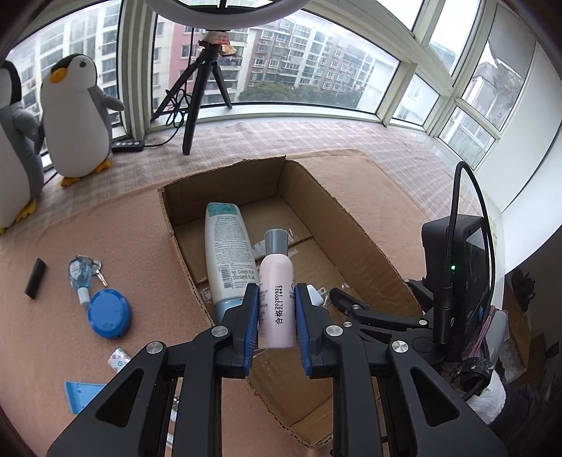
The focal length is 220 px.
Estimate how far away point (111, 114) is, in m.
0.279
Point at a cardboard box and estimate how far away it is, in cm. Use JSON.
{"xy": [276, 192], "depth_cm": 29.3}
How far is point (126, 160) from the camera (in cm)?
28.7
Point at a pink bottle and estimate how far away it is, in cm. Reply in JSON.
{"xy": [276, 329], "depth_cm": 10.7}
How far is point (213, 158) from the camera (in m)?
0.332
